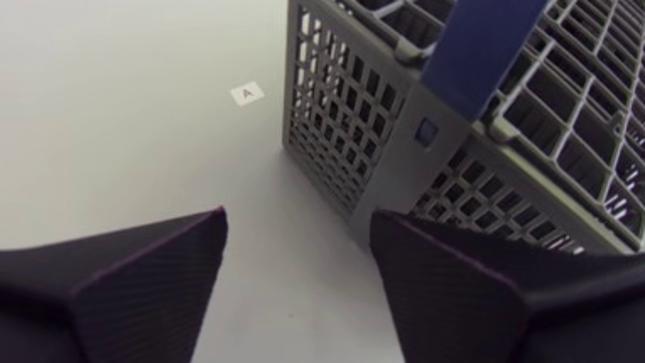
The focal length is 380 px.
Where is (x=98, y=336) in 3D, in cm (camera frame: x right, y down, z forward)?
(-3.3, 2.5, 4.8)

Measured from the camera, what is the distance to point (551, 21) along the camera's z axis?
115 mm

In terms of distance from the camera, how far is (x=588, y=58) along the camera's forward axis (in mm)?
110

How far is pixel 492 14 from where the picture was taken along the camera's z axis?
7.0 cm

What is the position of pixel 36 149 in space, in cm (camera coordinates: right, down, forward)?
(-18.1, -1.3, 19.4)

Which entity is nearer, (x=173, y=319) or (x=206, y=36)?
(x=173, y=319)

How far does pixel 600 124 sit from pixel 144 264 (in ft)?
0.414

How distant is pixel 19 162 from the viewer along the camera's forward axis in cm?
18.7

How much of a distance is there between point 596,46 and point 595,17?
1.21 inches

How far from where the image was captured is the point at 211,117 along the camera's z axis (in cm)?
22.2

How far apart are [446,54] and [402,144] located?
0.038 meters

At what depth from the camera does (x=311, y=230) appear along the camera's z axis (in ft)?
0.651

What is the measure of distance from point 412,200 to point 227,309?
4.06 inches

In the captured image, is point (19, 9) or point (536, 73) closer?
point (536, 73)

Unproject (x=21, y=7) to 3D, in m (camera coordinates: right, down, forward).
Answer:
(-0.285, -0.153, 0.250)

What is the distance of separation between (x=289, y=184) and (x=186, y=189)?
2.22 inches

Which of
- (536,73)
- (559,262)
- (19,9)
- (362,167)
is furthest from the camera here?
(19,9)

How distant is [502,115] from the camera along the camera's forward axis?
9.0 centimetres

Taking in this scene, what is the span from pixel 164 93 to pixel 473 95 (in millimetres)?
200

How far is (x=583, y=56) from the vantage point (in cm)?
11.1

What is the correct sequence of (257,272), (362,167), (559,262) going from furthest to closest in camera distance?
(257,272) > (362,167) > (559,262)

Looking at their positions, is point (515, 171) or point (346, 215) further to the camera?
point (346, 215)

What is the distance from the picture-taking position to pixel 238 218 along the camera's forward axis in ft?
0.643
